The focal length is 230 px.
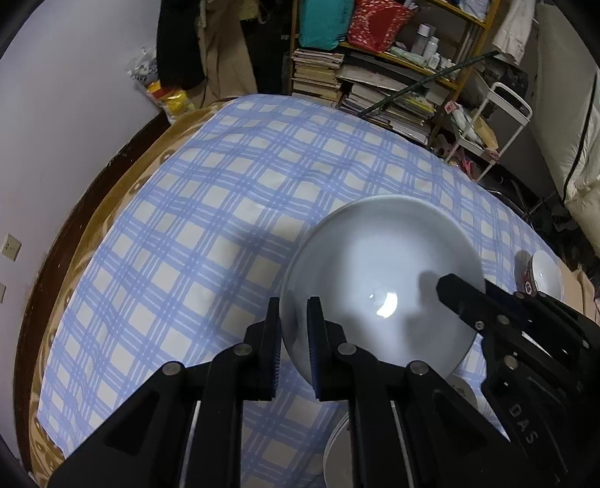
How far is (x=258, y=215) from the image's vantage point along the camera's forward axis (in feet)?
0.88

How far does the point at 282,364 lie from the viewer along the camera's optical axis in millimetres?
210

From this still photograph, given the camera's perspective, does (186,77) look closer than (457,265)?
No

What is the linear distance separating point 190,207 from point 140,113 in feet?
3.11

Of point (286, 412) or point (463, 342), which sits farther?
point (286, 412)

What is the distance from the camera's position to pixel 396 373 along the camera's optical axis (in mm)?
67

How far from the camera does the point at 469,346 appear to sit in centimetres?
10.0

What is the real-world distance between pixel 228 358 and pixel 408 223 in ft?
0.38

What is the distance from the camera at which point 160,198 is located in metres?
0.28

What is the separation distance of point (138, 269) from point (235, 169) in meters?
0.18

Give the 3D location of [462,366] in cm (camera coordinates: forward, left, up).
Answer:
(21.2, -20.5, -15.3)

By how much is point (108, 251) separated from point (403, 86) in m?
1.07

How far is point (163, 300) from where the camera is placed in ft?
0.72

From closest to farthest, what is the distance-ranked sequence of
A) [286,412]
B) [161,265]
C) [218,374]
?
[218,374], [286,412], [161,265]

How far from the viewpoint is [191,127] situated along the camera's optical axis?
36.7cm

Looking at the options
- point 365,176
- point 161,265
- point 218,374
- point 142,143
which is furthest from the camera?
point 142,143

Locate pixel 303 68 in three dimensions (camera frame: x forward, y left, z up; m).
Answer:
(0.748, -0.017, 0.705)

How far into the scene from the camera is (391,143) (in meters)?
0.35

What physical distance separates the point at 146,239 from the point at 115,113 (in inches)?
34.40

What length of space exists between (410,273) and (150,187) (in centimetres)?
34.9

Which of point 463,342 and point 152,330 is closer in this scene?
point 463,342

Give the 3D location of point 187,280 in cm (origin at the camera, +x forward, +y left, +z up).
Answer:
(23.2, 12.2, -4.0)

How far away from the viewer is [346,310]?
14.6 cm
